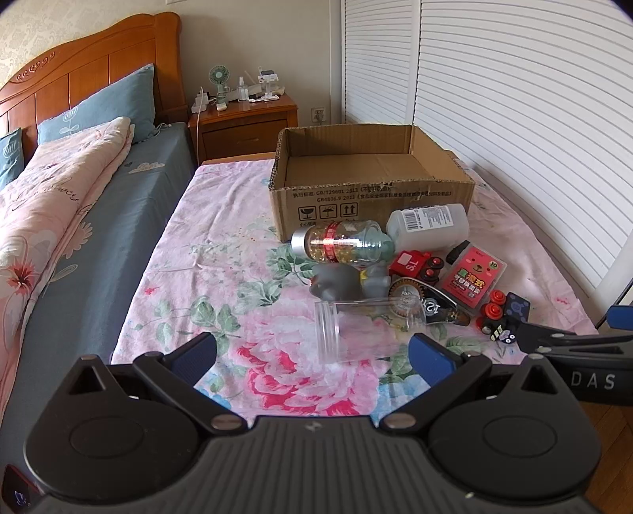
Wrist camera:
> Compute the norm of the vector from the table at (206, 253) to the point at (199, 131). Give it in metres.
0.985 m
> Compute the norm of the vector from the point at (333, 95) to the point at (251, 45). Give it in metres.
0.555 m
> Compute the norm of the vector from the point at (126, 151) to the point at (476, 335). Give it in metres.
1.196 m
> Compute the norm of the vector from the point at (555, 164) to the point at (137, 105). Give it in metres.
1.420 m
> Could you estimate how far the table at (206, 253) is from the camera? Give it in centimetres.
36.3 cm
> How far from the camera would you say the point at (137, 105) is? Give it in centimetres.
95.2 cm
